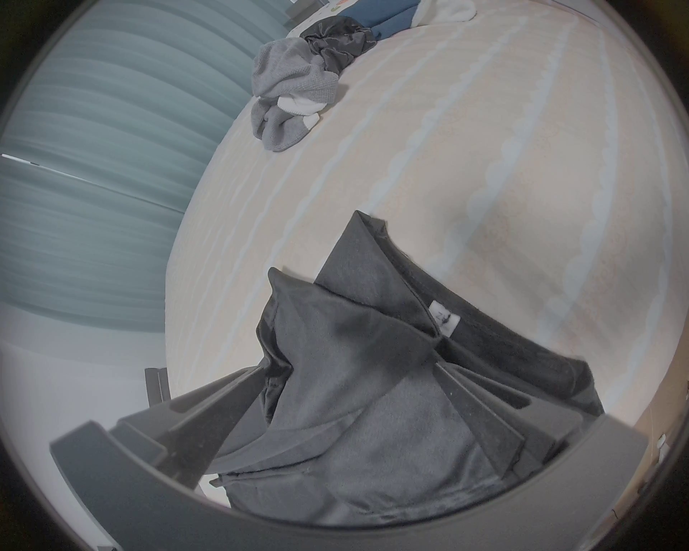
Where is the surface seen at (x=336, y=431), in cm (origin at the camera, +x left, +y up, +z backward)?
(0.6, -12.8, -12.6)

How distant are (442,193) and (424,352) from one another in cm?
11.1

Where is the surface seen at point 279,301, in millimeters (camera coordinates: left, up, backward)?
(67, -26, -185)

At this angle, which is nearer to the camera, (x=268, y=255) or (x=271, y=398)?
(x=271, y=398)

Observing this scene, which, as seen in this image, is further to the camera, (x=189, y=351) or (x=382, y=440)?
(x=189, y=351)

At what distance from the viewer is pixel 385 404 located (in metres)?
0.112

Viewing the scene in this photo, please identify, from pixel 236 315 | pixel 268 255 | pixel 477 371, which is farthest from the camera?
pixel 236 315

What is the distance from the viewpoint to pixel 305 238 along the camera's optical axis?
0.618ft

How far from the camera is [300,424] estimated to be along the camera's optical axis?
14.0 cm

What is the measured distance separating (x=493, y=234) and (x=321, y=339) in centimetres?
14.6

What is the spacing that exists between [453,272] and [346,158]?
0.155 metres

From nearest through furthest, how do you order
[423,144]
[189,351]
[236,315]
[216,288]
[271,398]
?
[423,144] → [271,398] → [236,315] → [216,288] → [189,351]

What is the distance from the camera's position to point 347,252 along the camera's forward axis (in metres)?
0.142

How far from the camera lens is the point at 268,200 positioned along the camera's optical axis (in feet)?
0.813

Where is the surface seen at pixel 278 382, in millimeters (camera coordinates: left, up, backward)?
(67, -110, -169)

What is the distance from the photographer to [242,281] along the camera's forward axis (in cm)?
25.1

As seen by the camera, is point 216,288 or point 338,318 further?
point 216,288

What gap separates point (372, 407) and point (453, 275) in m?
0.108

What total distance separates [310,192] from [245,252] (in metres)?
0.141

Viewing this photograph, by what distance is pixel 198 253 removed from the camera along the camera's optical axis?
0.440 m

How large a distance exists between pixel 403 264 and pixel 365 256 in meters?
0.028

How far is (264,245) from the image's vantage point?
0.759ft

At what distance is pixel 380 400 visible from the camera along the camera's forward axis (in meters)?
0.115
